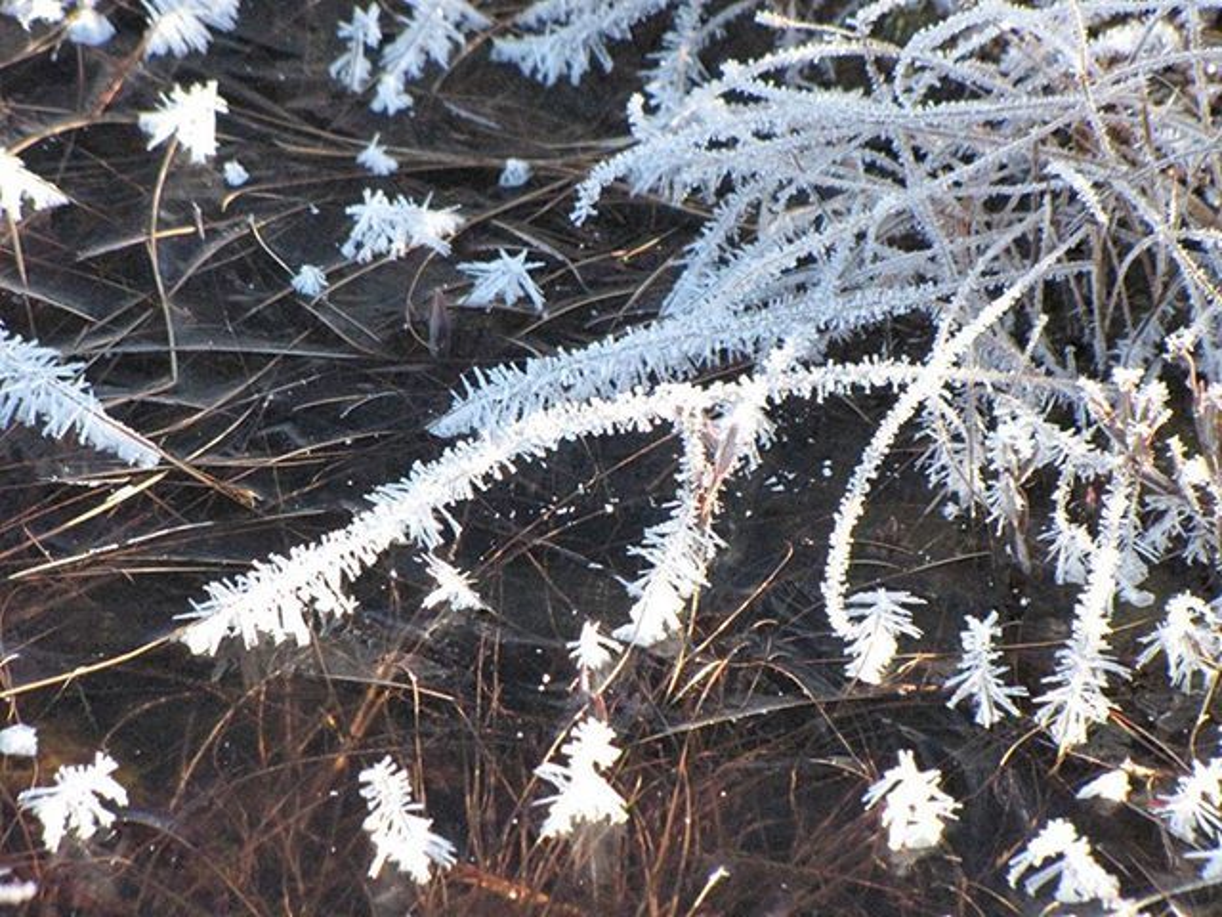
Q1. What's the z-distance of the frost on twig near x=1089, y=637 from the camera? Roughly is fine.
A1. 83cm

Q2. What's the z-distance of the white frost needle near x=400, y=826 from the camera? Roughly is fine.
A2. 79cm

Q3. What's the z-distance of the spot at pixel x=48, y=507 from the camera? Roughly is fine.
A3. 90cm

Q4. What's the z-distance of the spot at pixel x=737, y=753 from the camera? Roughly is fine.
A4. 83cm

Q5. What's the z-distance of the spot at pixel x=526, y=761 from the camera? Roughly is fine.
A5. 83cm

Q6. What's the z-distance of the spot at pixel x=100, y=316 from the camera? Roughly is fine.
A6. 99cm

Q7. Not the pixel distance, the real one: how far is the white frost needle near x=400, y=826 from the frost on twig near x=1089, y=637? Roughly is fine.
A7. 24cm

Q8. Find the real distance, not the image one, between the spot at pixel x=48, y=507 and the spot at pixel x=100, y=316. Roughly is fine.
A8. 12cm

